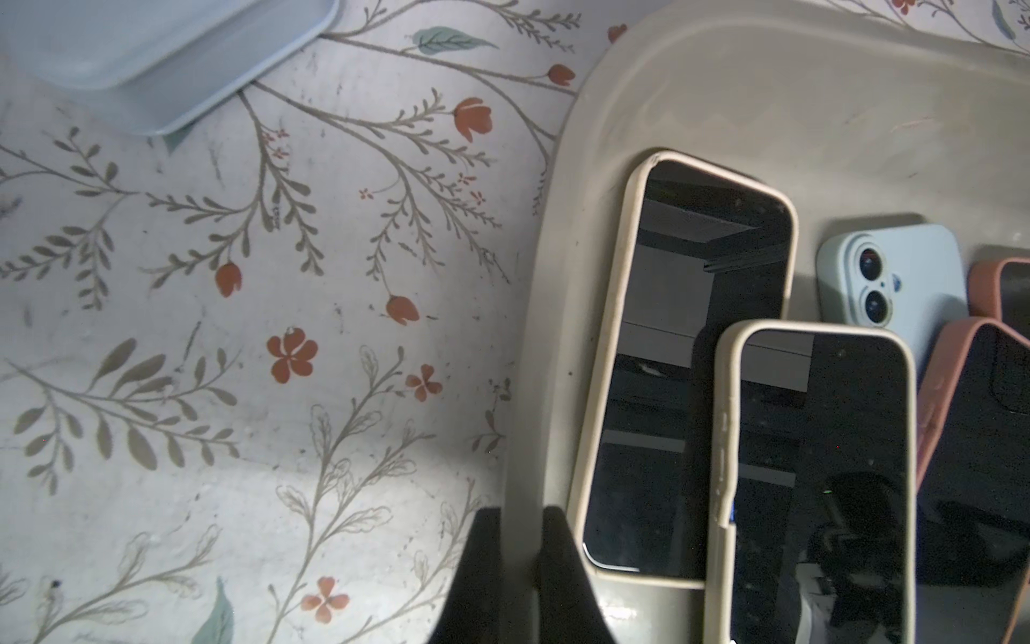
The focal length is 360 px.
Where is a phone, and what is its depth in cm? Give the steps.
Location: (813, 430)
Endpoints: (711, 481), (915, 484)
Apparent span = √((915 − 711)² + (484 − 481)²) = 204 px
Physical span ≈ 7.7 cm
Distance = focal length × physical span / apparent span = 360 × 7.7 / 204 = 13.6 cm
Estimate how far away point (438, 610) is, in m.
0.130
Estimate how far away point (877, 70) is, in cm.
10.3
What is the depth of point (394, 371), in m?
0.131
